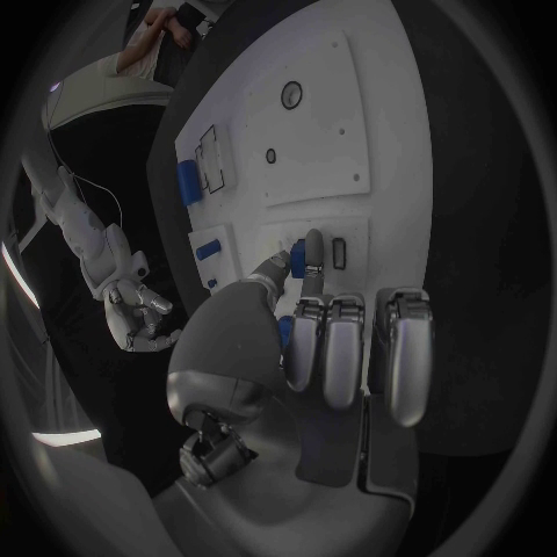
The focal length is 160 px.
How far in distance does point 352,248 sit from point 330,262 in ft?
0.079

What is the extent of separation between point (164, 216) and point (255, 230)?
37.7 cm

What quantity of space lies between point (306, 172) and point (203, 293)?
33.9 cm

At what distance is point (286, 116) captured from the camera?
11.2 cm

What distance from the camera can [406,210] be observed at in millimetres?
94

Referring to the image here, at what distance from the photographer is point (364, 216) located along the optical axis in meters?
0.115

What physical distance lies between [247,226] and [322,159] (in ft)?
0.384

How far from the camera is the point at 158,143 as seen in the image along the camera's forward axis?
11.37 inches

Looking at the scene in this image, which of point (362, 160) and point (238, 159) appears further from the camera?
point (238, 159)

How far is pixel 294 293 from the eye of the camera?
0.630 ft

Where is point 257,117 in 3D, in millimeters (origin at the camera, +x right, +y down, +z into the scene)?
(-24, -132, 127)

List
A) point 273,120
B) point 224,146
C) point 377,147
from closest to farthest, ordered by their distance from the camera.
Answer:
point 377,147 → point 273,120 → point 224,146

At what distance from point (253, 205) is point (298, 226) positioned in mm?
67

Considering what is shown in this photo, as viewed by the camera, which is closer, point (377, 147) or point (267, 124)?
point (377, 147)

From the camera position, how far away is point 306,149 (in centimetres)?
11.5

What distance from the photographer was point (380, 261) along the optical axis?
0.121 m

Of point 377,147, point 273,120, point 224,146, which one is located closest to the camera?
point 377,147

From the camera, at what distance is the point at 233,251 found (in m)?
0.220

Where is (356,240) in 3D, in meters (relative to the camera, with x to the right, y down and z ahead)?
(0.063, -0.026, 0.120)

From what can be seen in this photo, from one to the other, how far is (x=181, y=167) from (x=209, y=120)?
0.073 m

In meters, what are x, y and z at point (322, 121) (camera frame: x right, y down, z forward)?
(0.033, -0.101, 0.099)

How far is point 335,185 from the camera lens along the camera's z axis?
0.372 feet
